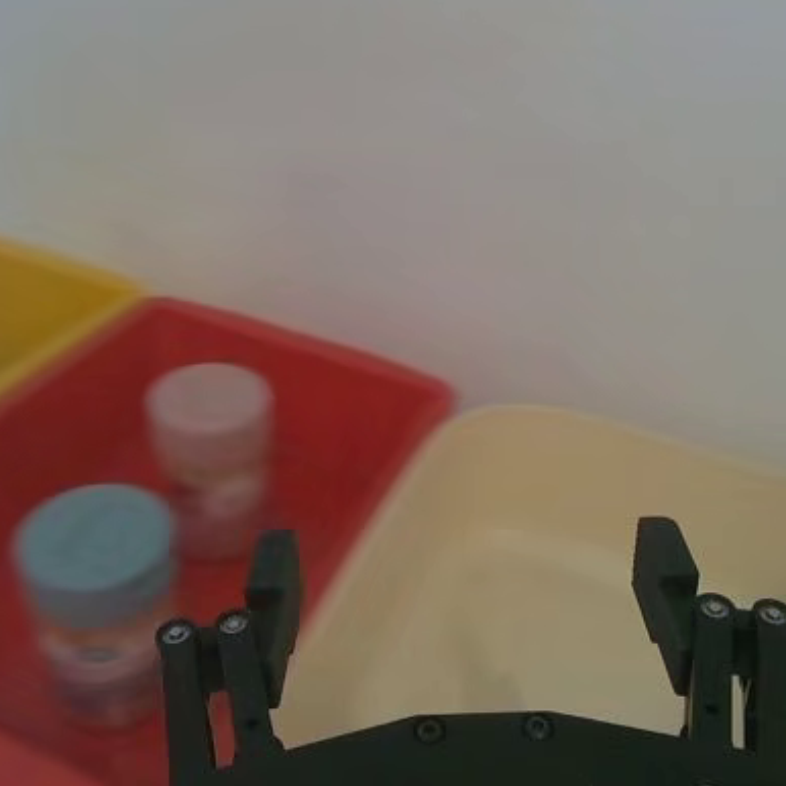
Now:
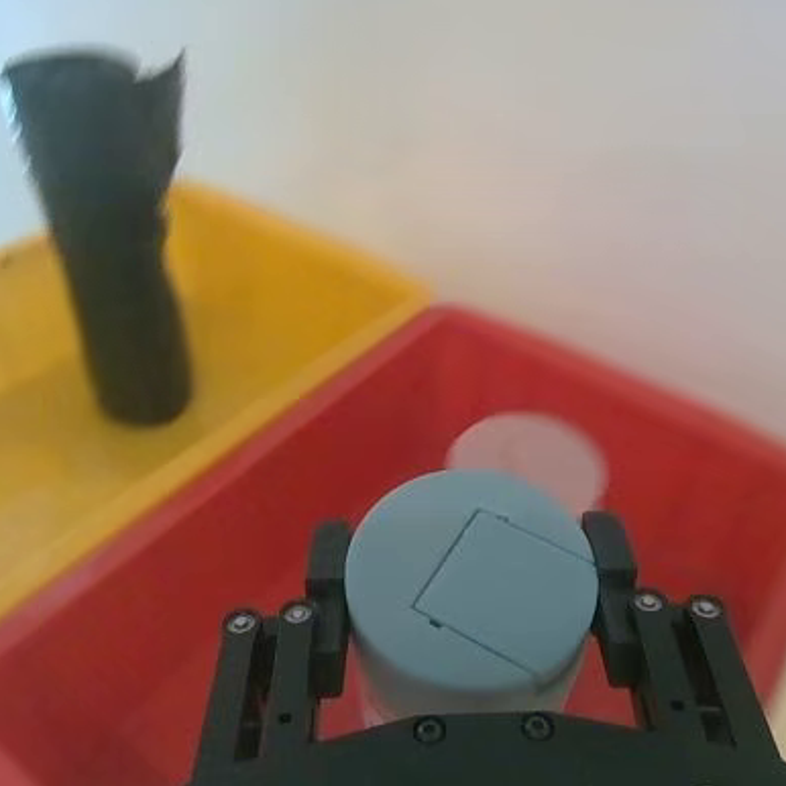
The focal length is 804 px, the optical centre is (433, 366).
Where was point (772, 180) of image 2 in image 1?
[258, 226]
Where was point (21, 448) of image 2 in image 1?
out of view
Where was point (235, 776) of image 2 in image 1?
on the gripper
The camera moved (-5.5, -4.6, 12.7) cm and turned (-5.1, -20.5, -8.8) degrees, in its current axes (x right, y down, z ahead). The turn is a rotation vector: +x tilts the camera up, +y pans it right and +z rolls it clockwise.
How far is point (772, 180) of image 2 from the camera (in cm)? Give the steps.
Match in image 1: (258, 226)
Lens distortion: small
Without the rotation = (258, 226) rotated by (5.1, 20.5, 8.8) degrees = (577, 149)
Parallax in x = 577 - 772 = -195 px
Pixels from centre = 577 - 433 = 144 px
Depth = (focal length × move right - pixels from centre × move ahead) / parallax = (804 × (-5.5) - 144 × 12.7) / (-195) = (-4422 - 1828.8) / (-195) = -6250.8 / (-195) = 32.1 cm
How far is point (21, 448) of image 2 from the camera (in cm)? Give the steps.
Match in image 1: out of view, so can't triangulate
Depth ≈ 32.5 cm
